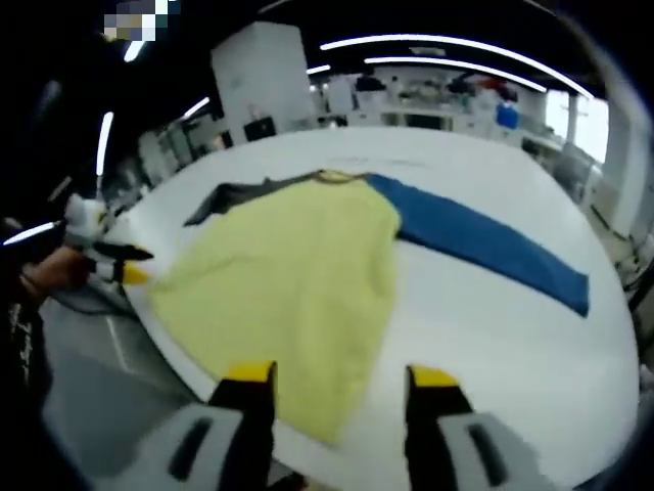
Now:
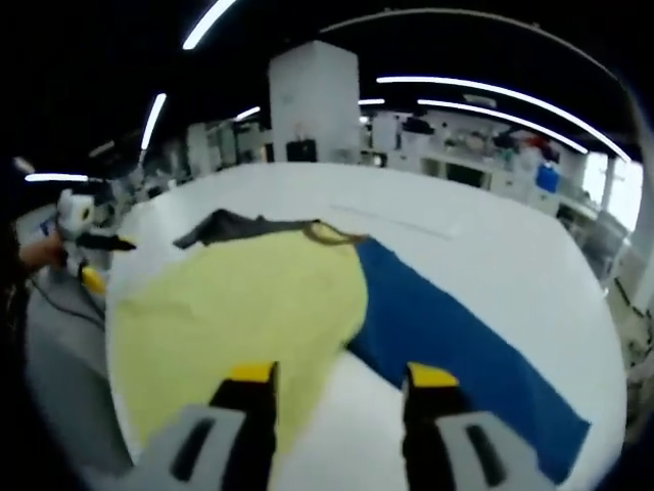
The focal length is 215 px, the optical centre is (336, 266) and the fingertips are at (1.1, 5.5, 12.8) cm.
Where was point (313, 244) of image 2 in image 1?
[328, 186]
